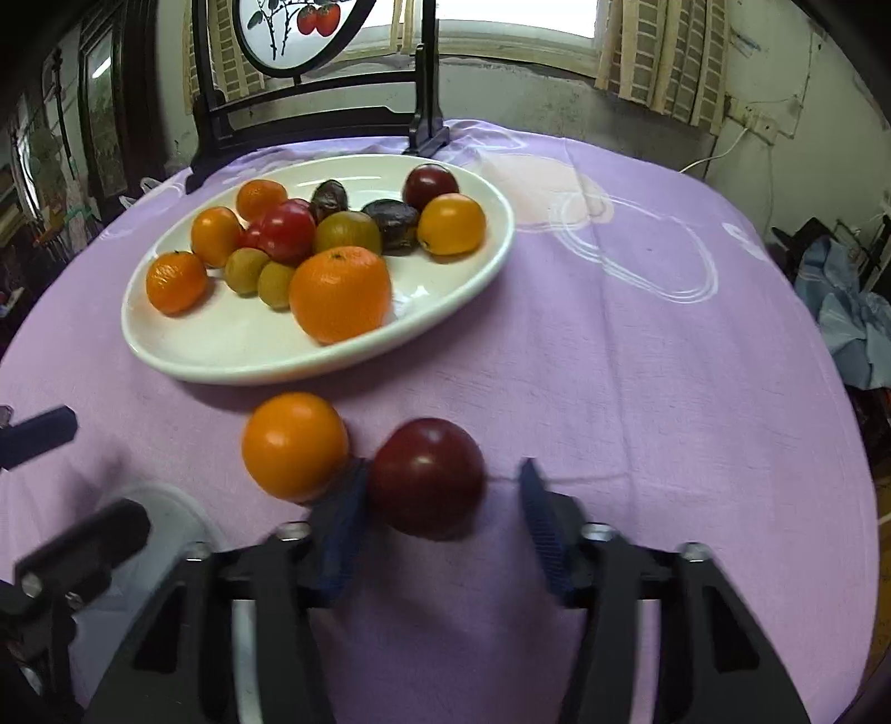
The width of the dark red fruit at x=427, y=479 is 3.5 cm.
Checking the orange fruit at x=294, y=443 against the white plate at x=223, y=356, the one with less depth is the orange fruit.
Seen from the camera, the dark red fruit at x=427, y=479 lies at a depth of 9.3 cm.
